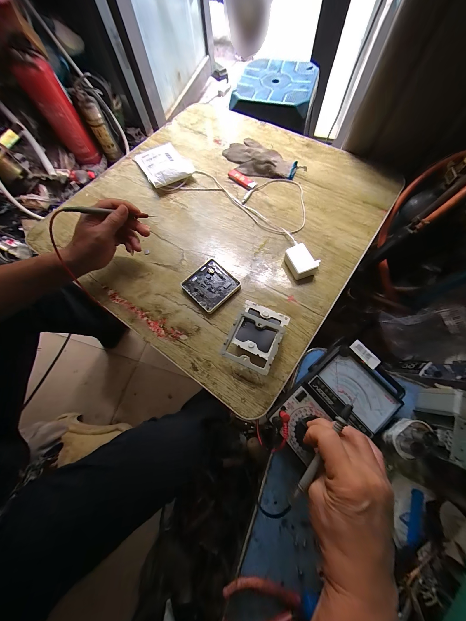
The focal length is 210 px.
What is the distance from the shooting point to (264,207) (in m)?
0.491

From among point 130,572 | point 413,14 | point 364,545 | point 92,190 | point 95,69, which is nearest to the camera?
point 364,545

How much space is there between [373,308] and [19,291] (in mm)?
759

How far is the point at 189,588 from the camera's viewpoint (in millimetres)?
529

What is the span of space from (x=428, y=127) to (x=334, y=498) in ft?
2.380

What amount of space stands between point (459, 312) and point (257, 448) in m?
0.584

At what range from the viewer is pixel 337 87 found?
1.025 metres

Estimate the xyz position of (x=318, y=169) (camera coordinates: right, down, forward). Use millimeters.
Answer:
(216, -355, 531)

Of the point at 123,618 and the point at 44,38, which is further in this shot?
the point at 44,38

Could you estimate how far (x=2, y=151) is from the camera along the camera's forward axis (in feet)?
3.005

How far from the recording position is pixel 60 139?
109.3 cm

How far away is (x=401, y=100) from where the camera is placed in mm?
454

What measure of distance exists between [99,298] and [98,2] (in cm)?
125.1

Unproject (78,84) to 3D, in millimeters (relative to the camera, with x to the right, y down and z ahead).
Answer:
(-690, -1011, 940)

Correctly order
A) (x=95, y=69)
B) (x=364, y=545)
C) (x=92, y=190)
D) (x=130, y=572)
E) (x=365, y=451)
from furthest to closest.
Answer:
(x=95, y=69) → (x=130, y=572) → (x=92, y=190) → (x=365, y=451) → (x=364, y=545)

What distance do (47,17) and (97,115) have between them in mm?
382

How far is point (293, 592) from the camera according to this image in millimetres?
269

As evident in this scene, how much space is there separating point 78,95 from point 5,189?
1.776ft

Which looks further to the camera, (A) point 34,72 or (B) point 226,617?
(A) point 34,72

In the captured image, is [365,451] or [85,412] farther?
[85,412]

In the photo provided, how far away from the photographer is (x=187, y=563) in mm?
573

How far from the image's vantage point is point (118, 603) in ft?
1.980

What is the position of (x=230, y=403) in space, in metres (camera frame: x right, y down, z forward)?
(-0.004, 0.151, 0.340)
